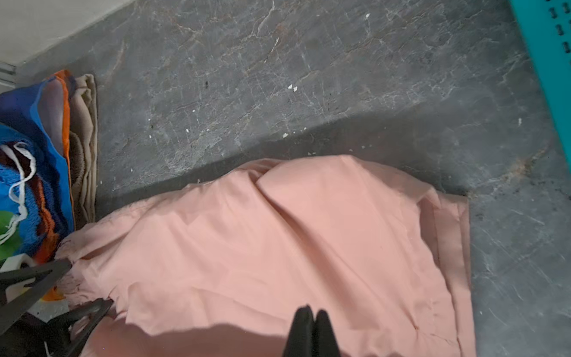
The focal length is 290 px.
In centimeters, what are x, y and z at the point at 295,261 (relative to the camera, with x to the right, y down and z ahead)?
(1.1, 7.4, 28.6)

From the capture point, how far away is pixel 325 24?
1.037 ft

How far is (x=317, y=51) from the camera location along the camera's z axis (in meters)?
0.321

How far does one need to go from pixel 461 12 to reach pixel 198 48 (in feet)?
1.077

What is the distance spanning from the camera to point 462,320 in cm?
23.4

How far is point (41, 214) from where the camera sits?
45.4cm

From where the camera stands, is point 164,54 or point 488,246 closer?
point 488,246

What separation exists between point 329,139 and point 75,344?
0.401 metres

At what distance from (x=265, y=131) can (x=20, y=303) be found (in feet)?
1.018

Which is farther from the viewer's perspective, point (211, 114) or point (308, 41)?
point (211, 114)

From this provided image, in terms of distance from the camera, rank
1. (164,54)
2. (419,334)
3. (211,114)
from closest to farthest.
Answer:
1. (419,334)
2. (211,114)
3. (164,54)

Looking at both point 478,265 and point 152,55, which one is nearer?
point 478,265

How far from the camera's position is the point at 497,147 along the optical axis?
0.234 meters

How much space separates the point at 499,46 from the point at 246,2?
297 millimetres

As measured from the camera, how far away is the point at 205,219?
316 millimetres

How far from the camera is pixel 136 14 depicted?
0.472 m

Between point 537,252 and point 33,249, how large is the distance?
0.599 meters

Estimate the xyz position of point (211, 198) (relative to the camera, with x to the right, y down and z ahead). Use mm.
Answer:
(-74, 18, 312)

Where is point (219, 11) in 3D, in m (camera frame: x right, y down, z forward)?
(-0.088, -0.214, 0.391)

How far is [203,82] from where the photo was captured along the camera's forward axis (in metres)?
0.400

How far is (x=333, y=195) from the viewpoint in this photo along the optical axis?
0.259 meters

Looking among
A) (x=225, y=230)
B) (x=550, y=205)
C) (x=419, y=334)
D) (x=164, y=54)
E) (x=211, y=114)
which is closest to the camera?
(x=550, y=205)

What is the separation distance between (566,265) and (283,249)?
0.234 m
